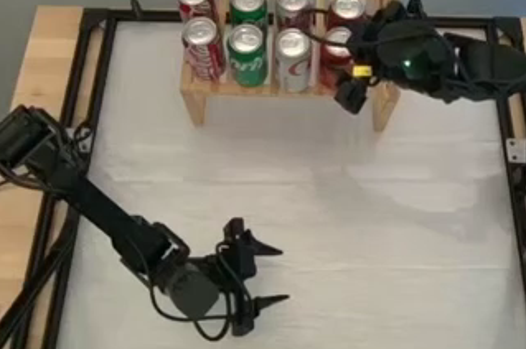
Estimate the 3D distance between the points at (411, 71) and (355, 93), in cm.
11.6
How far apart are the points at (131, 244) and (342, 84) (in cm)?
38.6
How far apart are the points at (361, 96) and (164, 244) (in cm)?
37.3
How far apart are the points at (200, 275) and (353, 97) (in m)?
0.337
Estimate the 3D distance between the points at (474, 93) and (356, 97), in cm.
17.4
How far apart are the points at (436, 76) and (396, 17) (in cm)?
12.6
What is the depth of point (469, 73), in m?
0.679
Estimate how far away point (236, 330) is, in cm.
79.9
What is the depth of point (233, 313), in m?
0.820
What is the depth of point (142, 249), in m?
0.772
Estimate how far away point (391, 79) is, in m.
0.764
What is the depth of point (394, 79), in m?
0.757
